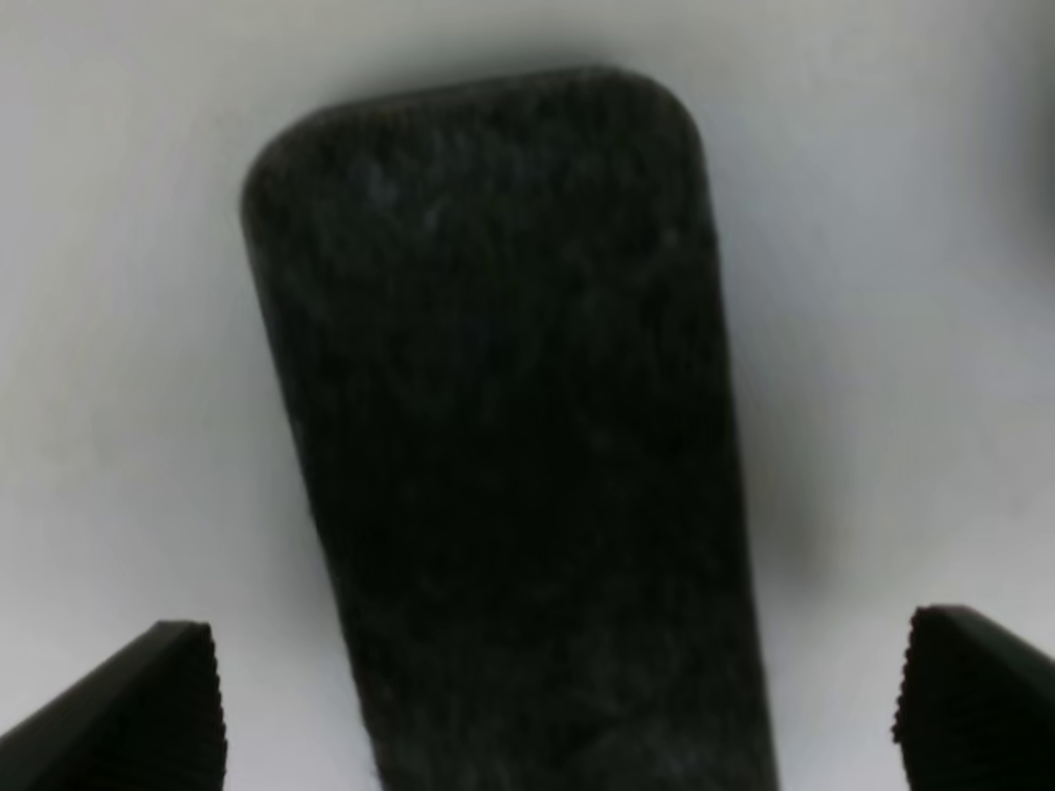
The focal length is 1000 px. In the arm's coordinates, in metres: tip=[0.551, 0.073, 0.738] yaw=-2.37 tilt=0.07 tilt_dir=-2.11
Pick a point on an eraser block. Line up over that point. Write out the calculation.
Eraser block: pixel (511, 430)
Where the gripper would land: (561, 630)
Error right in the picture ≈ -0.005 m
Error up in the picture ≈ 0.026 m
Picture right, in the arm's axes = (cos(yaw), sin(yaw)) = (cos(-2.37), sin(-2.37)) = (-0.717, -0.697)
Picture up, in the arm's axes = (-sin(yaw), cos(yaw)) = (0.697, -0.717)
Move = error right × picture right + error up × picture up = -0.005 × (-0.717, -0.697) + 0.026 × (0.697, -0.717) = (0.022, -0.015) m
Target = tip + move = (0.551, 0.073) + (0.022, -0.015) = (0.573, 0.058) m
Length of the move = √(0.022² + (-0.015)²) = 0.027 m
Lined up before the move (within 0.02 m)? 0.027 ≥ 0.02, so no
